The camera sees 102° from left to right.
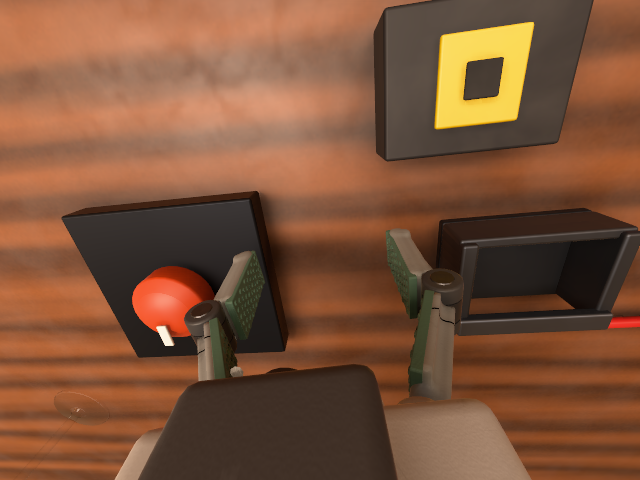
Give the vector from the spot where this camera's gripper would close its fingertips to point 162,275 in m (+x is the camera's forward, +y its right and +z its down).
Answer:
(0.023, -0.110, 0.010)

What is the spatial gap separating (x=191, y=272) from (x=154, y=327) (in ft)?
0.14

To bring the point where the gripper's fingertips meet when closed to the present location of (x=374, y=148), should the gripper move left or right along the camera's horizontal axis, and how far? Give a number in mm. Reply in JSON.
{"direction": "right", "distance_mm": 35}

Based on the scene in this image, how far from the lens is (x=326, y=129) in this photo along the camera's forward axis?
173 millimetres

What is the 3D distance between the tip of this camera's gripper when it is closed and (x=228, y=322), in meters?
0.06

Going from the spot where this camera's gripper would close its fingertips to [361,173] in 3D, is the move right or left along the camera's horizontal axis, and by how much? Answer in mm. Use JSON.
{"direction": "right", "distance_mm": 28}

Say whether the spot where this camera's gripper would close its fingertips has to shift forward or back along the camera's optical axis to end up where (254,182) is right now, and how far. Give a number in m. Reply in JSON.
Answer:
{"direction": "forward", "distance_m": 0.032}

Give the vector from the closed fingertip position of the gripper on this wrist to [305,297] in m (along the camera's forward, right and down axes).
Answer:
(0.073, -0.014, 0.036)

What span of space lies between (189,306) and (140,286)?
0.04 metres

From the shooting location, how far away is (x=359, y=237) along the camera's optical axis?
0.20 metres

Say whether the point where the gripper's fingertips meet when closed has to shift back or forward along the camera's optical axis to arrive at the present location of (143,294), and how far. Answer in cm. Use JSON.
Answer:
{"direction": "forward", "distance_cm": 2.0}

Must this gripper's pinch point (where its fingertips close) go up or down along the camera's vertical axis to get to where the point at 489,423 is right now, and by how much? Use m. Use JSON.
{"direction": "down", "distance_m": 0.019}

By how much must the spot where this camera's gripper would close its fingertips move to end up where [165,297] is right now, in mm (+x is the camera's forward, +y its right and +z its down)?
(18, -105, 24)

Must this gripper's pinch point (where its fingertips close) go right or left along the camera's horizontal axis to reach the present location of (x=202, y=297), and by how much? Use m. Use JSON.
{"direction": "left", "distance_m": 0.085}

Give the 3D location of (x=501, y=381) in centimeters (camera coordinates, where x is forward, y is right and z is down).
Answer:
(26.2, 18.2, 14.2)

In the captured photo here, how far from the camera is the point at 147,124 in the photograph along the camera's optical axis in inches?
6.96

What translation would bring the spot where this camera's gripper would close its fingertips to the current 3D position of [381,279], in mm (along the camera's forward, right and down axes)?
(61, 50, 18)

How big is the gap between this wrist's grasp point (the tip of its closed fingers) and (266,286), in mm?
64

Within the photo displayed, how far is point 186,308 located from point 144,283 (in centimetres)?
3.3

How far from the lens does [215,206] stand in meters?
0.18
